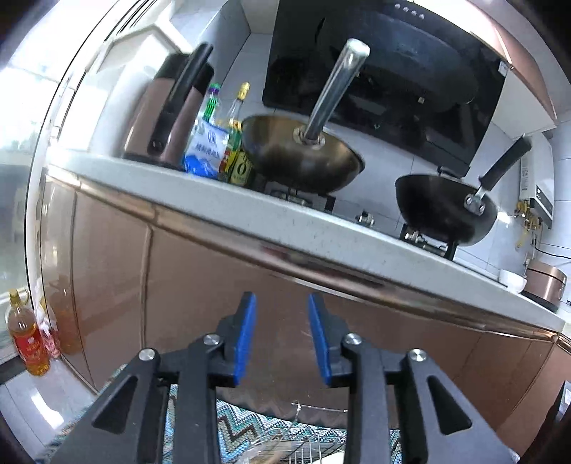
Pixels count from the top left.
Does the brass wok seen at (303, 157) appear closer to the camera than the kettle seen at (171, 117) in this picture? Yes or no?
No
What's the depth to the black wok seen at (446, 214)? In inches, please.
15
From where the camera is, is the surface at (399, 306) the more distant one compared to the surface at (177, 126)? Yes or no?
No
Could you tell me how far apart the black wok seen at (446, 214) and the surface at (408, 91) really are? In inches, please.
18
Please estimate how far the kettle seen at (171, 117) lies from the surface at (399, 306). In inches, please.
18
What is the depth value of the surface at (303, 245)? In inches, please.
9
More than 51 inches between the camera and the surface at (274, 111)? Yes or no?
No
